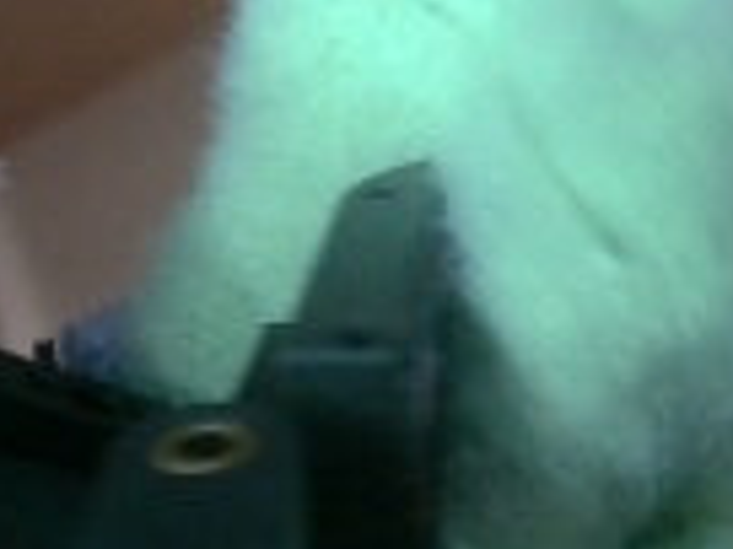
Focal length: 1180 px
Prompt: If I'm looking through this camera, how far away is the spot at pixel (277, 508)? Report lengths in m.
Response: 0.06

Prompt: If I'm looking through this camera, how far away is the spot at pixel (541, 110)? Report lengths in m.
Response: 0.08

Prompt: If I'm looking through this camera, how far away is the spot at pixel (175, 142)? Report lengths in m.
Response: 0.22

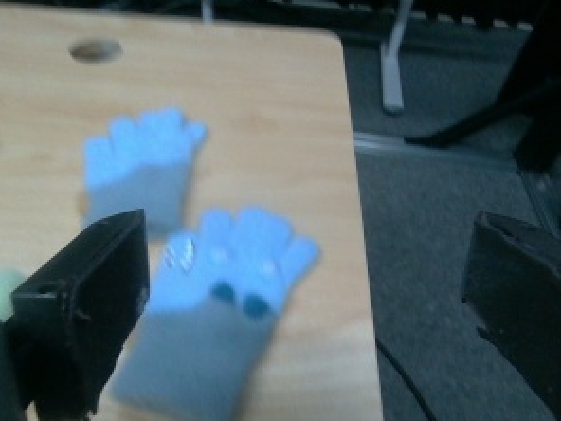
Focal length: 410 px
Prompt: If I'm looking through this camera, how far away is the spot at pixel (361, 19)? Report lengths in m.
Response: 1.97

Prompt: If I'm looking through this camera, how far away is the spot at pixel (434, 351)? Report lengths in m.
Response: 0.87

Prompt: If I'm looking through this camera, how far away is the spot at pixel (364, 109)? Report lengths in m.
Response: 1.45

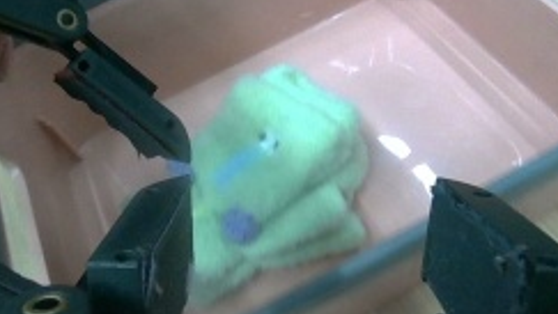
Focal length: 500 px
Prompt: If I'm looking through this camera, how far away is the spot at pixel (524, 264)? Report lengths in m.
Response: 0.07

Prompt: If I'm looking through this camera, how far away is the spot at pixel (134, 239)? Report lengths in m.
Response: 0.08

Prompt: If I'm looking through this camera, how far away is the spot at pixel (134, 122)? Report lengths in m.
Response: 0.14

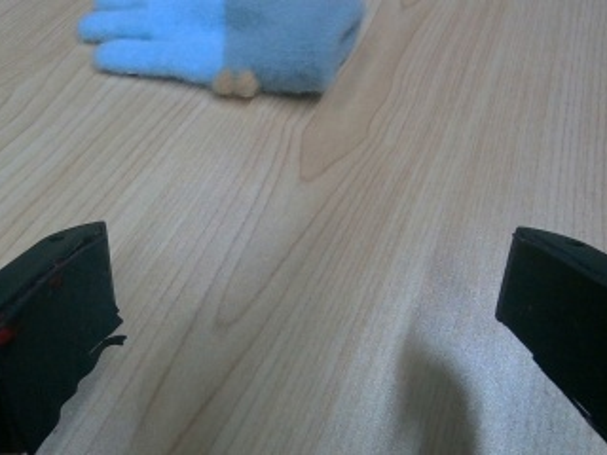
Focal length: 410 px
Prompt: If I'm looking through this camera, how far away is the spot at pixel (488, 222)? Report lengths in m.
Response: 0.14

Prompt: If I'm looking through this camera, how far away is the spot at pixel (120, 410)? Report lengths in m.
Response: 0.10

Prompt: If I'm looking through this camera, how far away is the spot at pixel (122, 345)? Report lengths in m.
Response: 0.11

